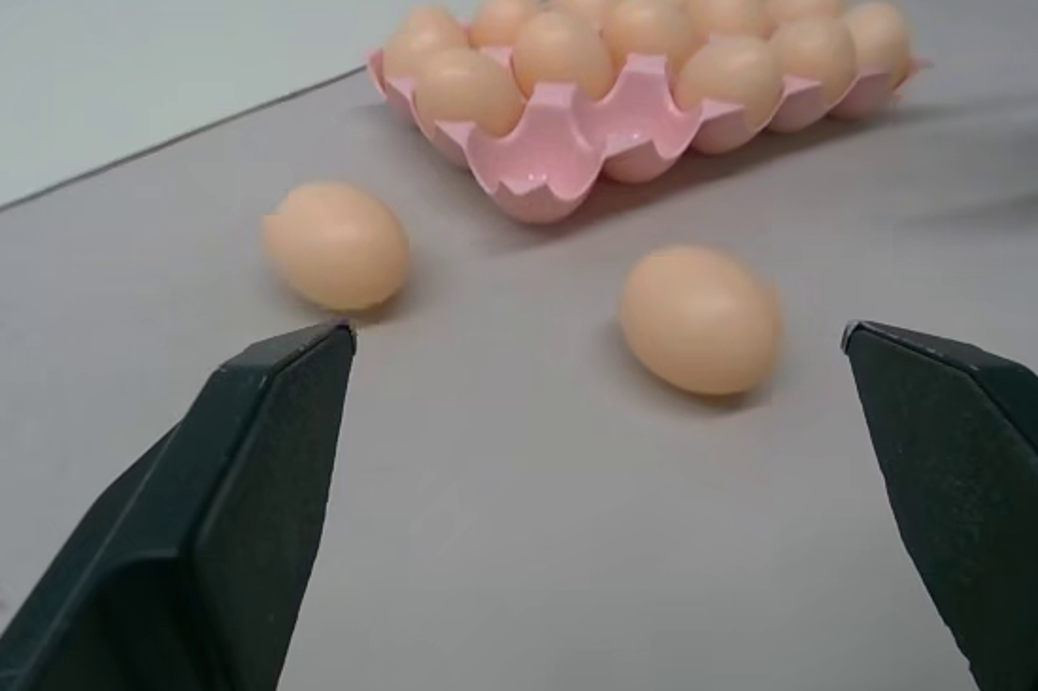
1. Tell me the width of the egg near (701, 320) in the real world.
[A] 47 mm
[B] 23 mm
A
